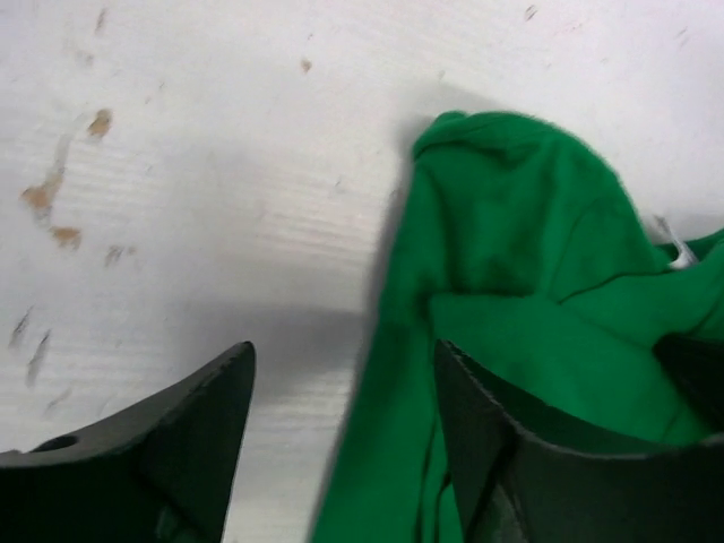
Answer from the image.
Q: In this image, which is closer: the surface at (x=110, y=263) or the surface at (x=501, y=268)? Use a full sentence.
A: In the depth comparison of the surface at (x=110, y=263) and the surface at (x=501, y=268), the closer one is the surface at (x=110, y=263).
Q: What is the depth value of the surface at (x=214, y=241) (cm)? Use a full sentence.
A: The distance between the lens and the surface at (x=214, y=241) is 15.6 cm.
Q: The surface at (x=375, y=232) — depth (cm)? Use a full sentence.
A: Seen from the camera, the surface at (x=375, y=232) lies at a depth of 17.4 cm.
